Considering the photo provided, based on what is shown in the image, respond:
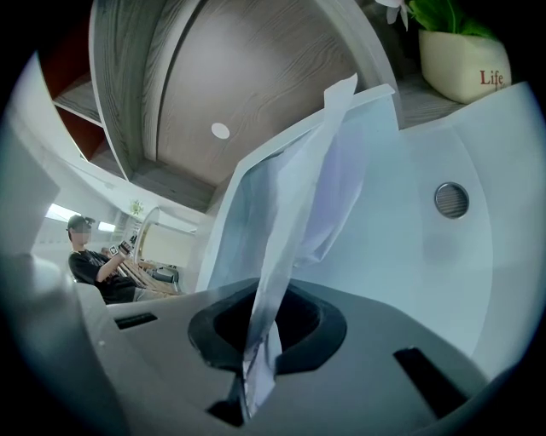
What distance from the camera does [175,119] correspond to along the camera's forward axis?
0.213m

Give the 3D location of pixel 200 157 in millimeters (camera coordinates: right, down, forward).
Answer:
(-231, -168, 341)

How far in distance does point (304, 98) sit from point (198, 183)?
0.465 meters

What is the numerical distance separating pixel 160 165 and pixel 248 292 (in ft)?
1.778

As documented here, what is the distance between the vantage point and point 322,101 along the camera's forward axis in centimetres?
16.6

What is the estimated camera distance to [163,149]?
11.98 inches

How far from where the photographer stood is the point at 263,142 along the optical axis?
270 mm

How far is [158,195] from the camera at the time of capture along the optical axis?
357 mm

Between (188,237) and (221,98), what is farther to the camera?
(188,237)

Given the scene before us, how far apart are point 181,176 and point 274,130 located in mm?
398

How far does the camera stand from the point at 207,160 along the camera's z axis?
1.146 ft

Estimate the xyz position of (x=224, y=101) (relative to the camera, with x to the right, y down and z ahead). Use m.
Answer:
(-0.095, -0.207, 0.185)

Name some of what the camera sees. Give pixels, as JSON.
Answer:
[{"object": "white moulded basin", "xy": [479, 281]}]

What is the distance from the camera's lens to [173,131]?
245mm

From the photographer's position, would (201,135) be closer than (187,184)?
Yes

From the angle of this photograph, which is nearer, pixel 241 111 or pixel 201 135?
pixel 241 111

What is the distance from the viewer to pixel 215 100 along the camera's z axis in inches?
7.11

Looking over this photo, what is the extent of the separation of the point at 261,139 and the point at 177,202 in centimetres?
37.9
